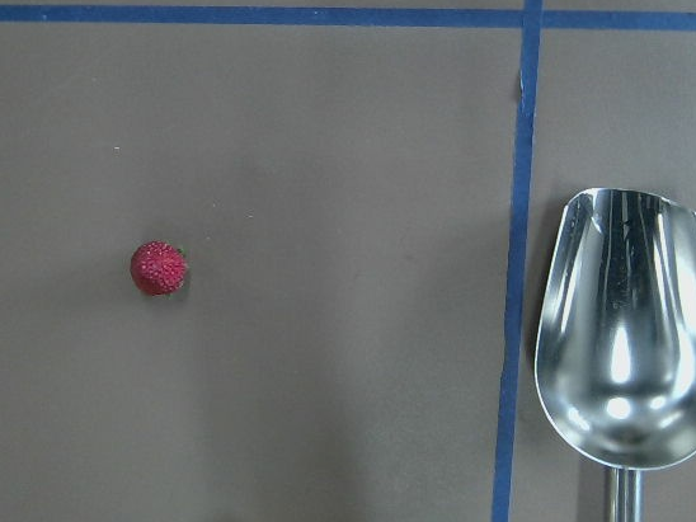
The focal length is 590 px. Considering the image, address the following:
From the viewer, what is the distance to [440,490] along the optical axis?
1.168 feet

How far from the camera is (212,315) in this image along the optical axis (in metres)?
0.36

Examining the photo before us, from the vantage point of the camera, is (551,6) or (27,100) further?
(27,100)

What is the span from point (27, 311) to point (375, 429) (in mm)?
228

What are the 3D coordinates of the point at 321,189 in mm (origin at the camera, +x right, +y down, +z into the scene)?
(-15, -42, 347)

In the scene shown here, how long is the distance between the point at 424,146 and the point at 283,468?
0.695 feet

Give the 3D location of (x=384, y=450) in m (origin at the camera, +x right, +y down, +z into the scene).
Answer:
(0.022, 0.114, 0.356)

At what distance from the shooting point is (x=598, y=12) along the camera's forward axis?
1.085 feet

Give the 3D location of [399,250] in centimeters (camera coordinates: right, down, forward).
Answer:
(3.0, -0.6, 34.7)

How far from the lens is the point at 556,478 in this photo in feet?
1.15

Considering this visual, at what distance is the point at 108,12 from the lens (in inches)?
13.64

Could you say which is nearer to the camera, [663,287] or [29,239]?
[663,287]

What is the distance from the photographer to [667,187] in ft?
1.10

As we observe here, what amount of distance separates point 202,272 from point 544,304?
0.662 feet

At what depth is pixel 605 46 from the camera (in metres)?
0.33

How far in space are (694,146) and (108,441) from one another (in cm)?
38.9

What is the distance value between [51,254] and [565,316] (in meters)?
0.31

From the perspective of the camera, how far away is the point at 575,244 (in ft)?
1.09

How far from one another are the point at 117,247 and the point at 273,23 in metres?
0.16

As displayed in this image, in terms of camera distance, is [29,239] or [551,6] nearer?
[551,6]

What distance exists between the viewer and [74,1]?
1.139ft
